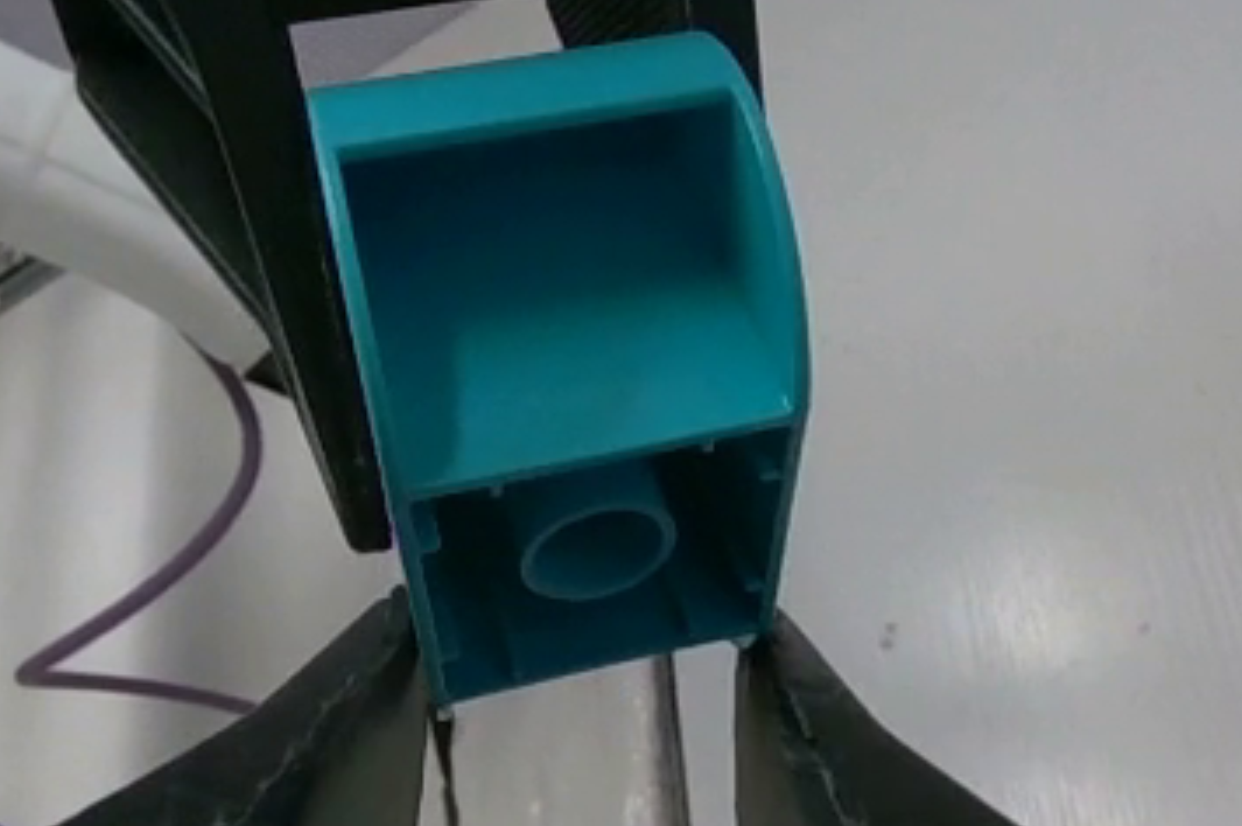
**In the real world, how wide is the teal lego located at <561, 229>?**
around 3.1 centimeters

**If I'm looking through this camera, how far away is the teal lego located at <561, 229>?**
around 10.2 centimeters

